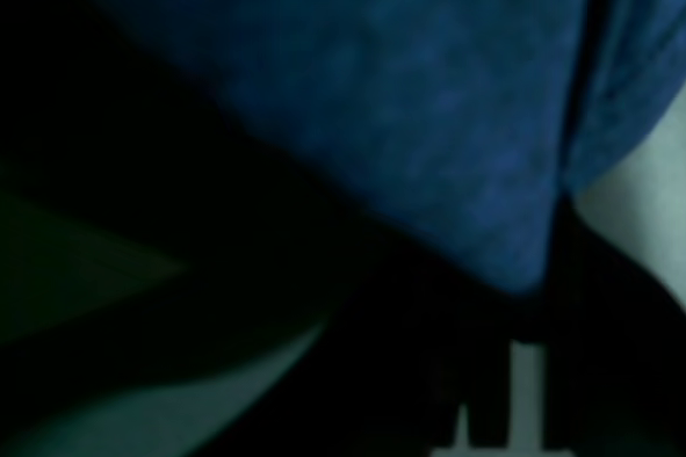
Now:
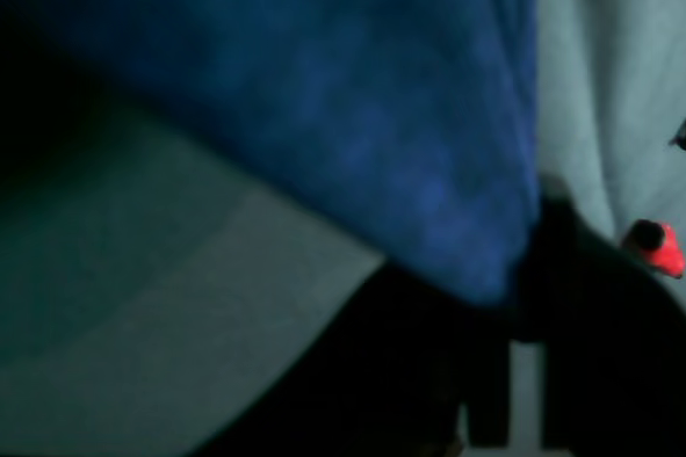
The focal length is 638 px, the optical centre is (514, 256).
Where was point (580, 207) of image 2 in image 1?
hidden
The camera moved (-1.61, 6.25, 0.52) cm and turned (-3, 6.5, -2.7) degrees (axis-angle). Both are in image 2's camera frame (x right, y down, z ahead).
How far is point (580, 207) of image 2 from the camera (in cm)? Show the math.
In image 1: hidden, so can't triangulate
Estimated depth ≈ 24.9 cm
